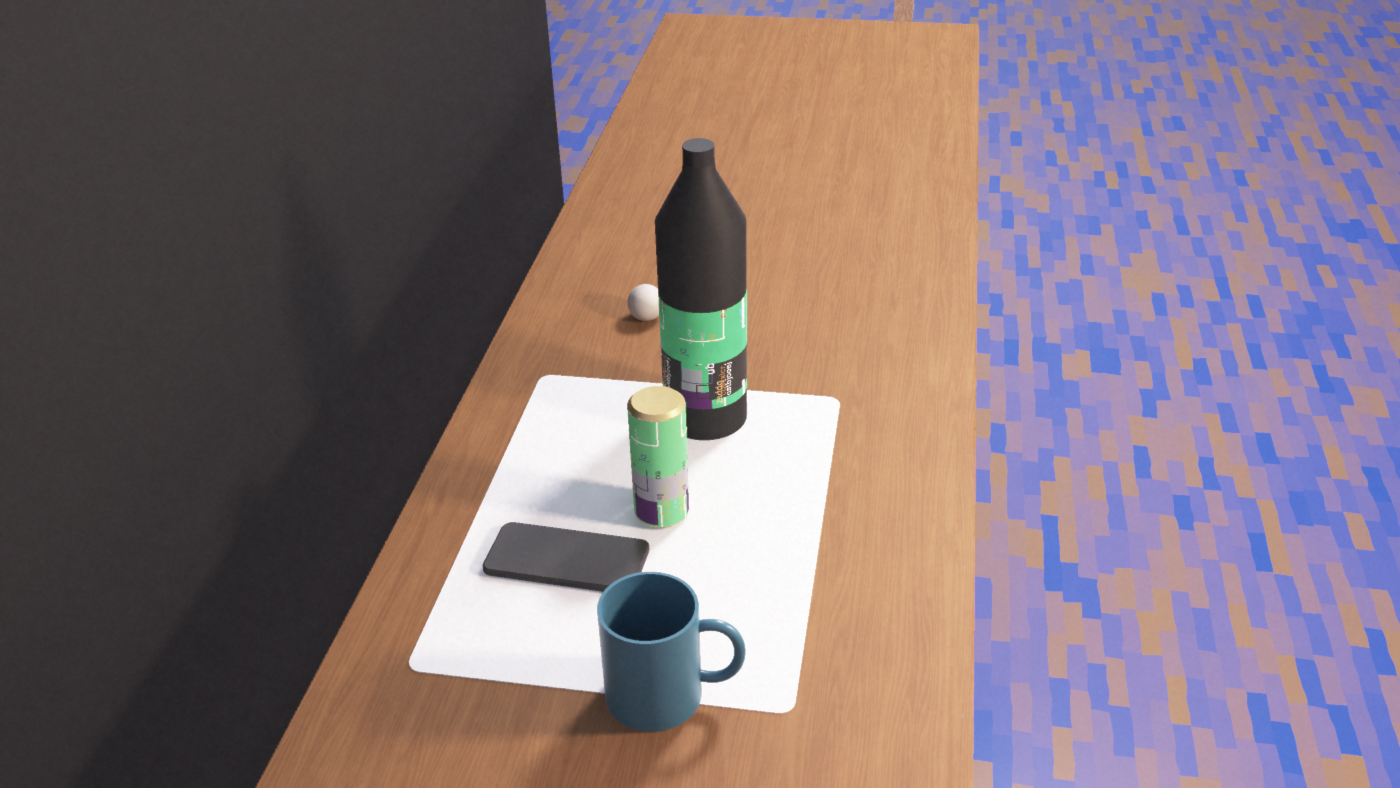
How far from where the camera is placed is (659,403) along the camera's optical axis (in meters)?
1.23

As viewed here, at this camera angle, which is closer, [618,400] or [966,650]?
[966,650]

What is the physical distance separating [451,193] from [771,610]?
3.523 feet

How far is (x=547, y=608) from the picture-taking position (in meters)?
1.21

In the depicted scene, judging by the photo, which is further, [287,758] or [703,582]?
[703,582]

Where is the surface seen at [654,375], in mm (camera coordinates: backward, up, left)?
(-1504, 20, 50)

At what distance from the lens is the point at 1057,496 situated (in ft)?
8.20

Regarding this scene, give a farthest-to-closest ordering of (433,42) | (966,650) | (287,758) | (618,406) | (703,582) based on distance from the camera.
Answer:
(433,42) > (618,406) > (703,582) > (966,650) > (287,758)

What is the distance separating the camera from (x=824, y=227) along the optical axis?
1.77m

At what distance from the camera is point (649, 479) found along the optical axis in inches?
49.49

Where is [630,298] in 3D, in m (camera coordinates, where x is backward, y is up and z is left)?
(-1.576, 0.111, 0.080)

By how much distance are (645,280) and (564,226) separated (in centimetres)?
18.1

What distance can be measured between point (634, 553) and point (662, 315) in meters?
0.24

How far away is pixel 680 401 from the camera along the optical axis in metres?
1.23

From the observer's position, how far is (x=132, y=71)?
1207 millimetres

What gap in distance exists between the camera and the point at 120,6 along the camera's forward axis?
118.2 centimetres

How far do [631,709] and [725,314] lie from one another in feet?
1.36
